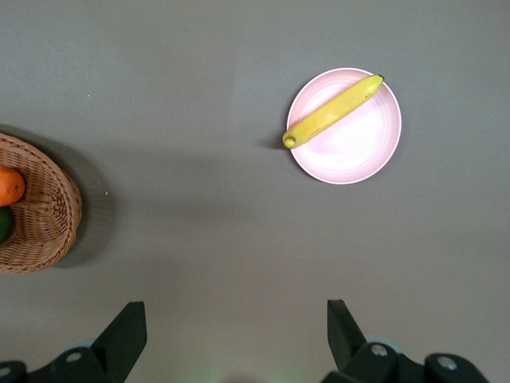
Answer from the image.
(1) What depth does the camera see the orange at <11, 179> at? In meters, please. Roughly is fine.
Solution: It's 0.53 m away.
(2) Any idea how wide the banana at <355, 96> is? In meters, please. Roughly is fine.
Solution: 0.03 m wide.
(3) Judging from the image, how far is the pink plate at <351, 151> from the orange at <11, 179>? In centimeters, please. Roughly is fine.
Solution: That's roughly 60 cm.
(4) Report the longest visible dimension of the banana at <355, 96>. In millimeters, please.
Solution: It measures roughly 192 mm.
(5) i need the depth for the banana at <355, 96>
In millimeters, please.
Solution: The depth is 490 mm.
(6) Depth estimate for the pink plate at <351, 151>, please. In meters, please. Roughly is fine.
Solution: Around 0.56 m.
